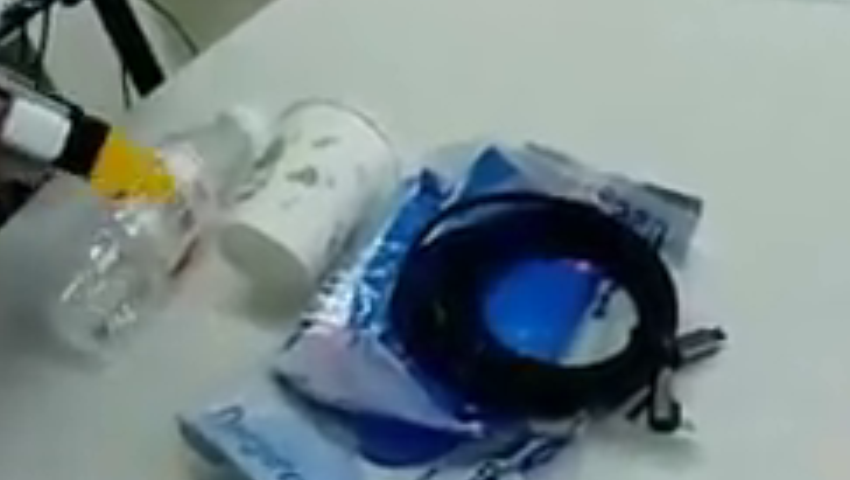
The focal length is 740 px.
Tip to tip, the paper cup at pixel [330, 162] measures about 9 cm.
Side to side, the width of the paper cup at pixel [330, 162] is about 5 cm.
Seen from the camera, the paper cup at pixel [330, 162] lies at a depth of 34 cm.
